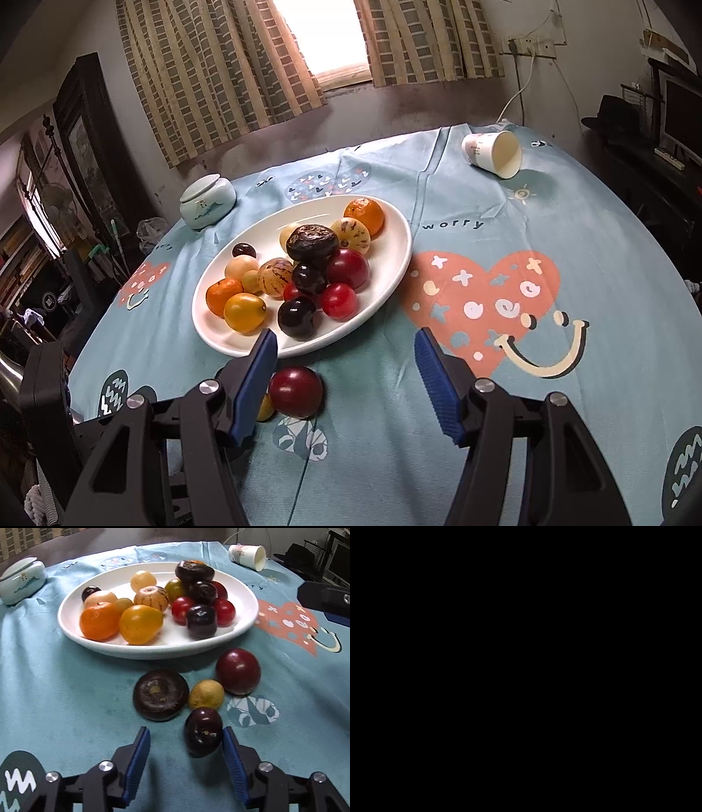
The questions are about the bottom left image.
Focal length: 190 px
How far away does the blue tablecloth at (46, 697) sit from the point where this was shot? Give it in cm. No need to be exact. That's 15 centimeters.
depth from camera for pixel (214, 656)
Give it in cm. No need to be exact. About 18 centimeters from the camera.
How far off is the dark purple plum at (203, 732) from the big red plum at (238, 671)? Give it in cm. No need to be exact. I get 6 centimeters.
whether the big red plum at (238, 671) is farther from the viewer than the dark purple plum at (203, 732) Yes
From where this photo was taken, how far away is pixel (332, 625)? Give it in cm. No need to be exact. I'd estimate 25 centimeters.
Tell me how far into the scene the flat dark fruit at (160, 694) sits, measured from the camera. Give it in cm. No need to be exact. Looks like 13 centimeters.
Could you estimate how far pixel (34, 641) is from the camera? Give it in cm. No need to be exact. I'd estimate 20 centimeters.
